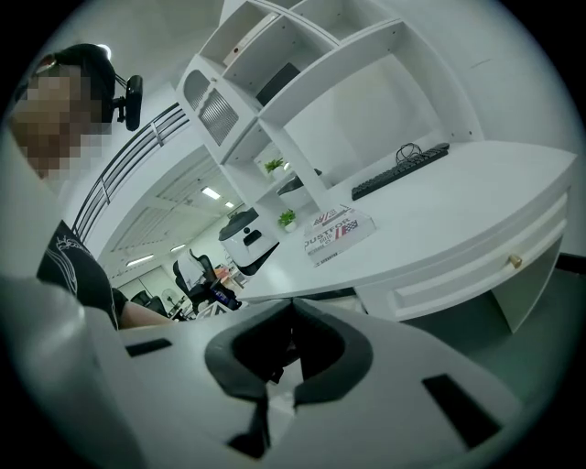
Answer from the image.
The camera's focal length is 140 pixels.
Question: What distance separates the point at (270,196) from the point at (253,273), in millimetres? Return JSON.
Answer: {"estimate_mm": 730}

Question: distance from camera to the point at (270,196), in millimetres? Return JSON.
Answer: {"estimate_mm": 732}

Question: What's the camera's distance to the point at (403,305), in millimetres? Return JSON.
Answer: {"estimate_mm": 199}

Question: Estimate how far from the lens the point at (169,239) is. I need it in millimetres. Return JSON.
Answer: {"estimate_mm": 3474}

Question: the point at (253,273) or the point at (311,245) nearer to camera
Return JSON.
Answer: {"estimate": "point at (311,245)"}

